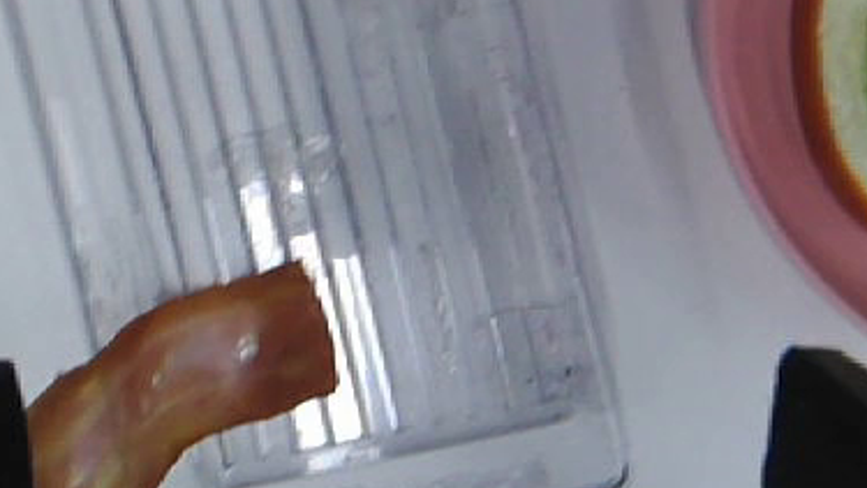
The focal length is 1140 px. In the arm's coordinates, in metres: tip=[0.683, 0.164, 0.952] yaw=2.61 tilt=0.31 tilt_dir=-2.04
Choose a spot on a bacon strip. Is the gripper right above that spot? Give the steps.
Bacon strip: pixel (236, 352)
Spot straight below the gripper: (392, 201)
Gap right in the picture ≈ -0.046 m
Gap up in the picture ≈ -0.047 m
Picture right, in the arm's axes = (cos(yaw), sin(yaw)) = (cos(2.61), sin(2.61)) = (-0.862, 0.507)
Picture up, in the arm's axes = (-sin(yaw), cos(yaw)) = (-0.507, -0.862)
Move = gap right * picture right + gap up * picture up = -0.046 * (-0.862, 0.507) + (-0.047) * (-0.507, -0.862) = (0.063, 0.017) m
New position = tip + move = (0.683, 0.164) + (0.063, 0.017) = (0.746, 0.181) m
Distance to move = sqrt(0.063^2 + 0.017^2) = 0.065 m
Lined up (within 0.02 m)? 0.065 >= 0.02, so no
